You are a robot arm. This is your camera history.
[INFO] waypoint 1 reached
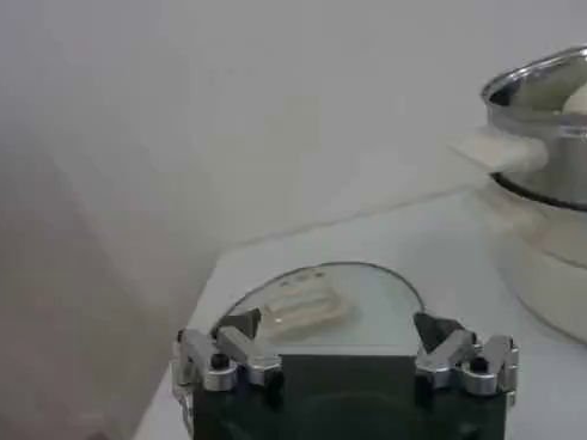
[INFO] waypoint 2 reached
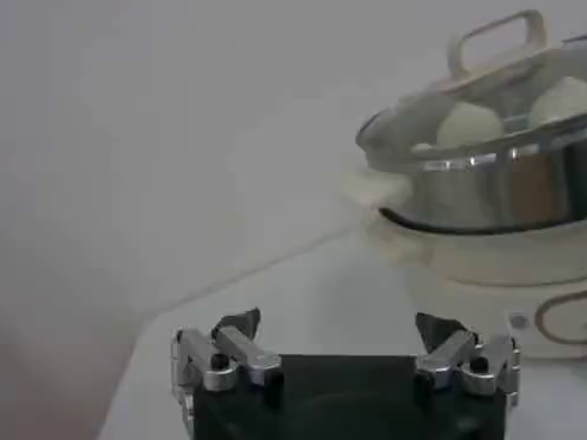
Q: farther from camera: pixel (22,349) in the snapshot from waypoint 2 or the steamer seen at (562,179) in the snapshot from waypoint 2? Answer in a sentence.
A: Seen from the camera, of pixel (22,349) in the snapshot from waypoint 2 and the steamer seen at (562,179) in the snapshot from waypoint 2 the further one is pixel (22,349) in the snapshot from waypoint 2.
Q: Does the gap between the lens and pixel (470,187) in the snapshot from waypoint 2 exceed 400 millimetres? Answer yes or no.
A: No
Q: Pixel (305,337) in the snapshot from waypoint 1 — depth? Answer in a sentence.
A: Pixel (305,337) in the snapshot from waypoint 1 lies at roughly 476 millimetres from the camera.
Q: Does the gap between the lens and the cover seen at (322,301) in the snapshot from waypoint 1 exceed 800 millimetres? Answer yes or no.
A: No
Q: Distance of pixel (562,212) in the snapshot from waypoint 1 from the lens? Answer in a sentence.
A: The camera sees pixel (562,212) in the snapshot from waypoint 1 at a depth of 288 millimetres.
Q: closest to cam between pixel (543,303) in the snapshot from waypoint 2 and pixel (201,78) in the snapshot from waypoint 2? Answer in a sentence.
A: Between pixel (543,303) in the snapshot from waypoint 2 and pixel (201,78) in the snapshot from waypoint 2, the lens is nearest to pixel (543,303) in the snapshot from waypoint 2.
